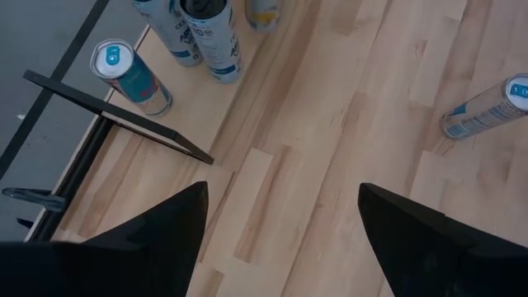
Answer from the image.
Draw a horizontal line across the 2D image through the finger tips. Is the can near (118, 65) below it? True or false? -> False.
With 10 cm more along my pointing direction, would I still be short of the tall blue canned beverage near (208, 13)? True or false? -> true
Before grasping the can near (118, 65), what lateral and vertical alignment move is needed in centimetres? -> Slide 18.3 cm to the left and 4.4 cm up.
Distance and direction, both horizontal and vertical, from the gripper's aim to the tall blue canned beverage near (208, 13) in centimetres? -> Move the gripper 7.4 cm to the left and 9.8 cm up.
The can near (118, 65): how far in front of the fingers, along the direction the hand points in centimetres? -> About 22.8 cm.
